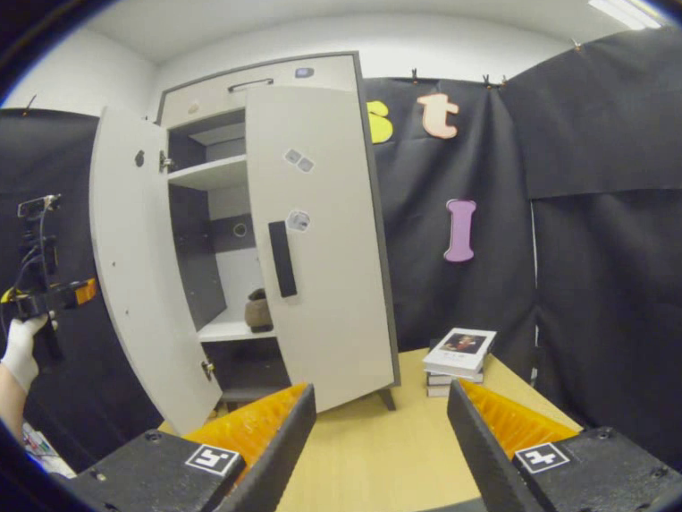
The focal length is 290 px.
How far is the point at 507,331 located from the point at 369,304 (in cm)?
95.4

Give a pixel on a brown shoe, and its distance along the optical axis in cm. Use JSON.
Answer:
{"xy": [258, 311], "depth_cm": 63.4}

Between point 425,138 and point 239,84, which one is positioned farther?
point 425,138

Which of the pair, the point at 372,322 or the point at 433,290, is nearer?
the point at 372,322

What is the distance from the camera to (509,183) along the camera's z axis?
1.088 meters

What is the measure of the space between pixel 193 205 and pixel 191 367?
1.640ft

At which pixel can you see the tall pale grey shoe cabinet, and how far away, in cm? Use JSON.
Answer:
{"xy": [266, 80], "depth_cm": 55.6}

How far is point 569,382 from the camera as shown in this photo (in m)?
0.850

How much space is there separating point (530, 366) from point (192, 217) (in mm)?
1679

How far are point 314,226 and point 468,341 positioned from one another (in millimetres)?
672

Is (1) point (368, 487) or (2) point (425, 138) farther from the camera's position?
(2) point (425, 138)

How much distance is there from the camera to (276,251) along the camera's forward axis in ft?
1.728

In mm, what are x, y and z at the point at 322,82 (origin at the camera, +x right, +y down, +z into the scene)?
(-60, -477, 574)

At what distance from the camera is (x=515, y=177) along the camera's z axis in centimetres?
108.1

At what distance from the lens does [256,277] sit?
0.903 m

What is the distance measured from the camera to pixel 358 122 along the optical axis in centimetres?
57.9

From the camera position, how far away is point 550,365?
1.007 metres

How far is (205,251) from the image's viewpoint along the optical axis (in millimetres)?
803

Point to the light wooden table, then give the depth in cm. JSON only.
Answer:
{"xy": [374, 456], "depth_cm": 49.7}

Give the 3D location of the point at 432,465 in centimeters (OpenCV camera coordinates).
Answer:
(17.9, 50.7, 42.8)
